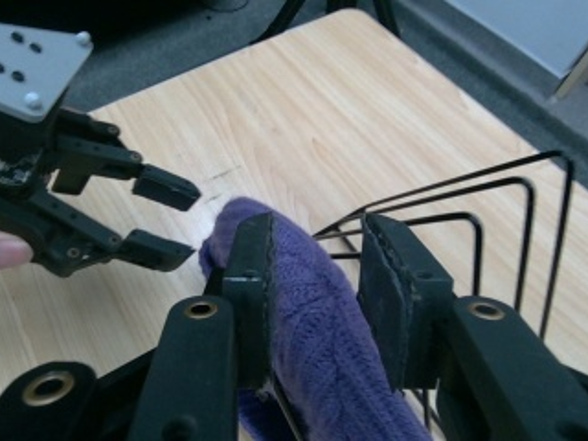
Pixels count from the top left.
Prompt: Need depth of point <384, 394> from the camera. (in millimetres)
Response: around 122 mm

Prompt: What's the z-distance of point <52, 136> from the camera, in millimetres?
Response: around 216 mm

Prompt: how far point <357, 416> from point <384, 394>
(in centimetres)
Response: around 1 cm

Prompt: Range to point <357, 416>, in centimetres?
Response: around 12 cm

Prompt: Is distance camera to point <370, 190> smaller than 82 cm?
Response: yes

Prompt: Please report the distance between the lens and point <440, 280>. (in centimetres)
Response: around 7 cm

